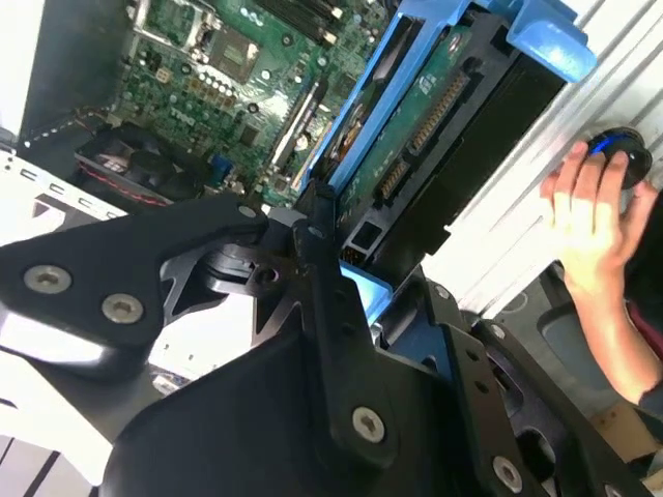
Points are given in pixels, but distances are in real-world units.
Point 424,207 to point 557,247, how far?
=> It comes to 434 millimeters.
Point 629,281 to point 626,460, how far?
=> It comes to 1553 millimeters.
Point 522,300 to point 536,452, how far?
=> It comes to 1678 millimeters.
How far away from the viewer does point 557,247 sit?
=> Looks like 483 millimeters.
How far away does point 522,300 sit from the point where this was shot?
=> Its depth is about 1605 millimeters.
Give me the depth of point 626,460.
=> That's 1804 millimeters.
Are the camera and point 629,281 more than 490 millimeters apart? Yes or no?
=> yes
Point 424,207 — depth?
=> Roughly 123 millimeters.
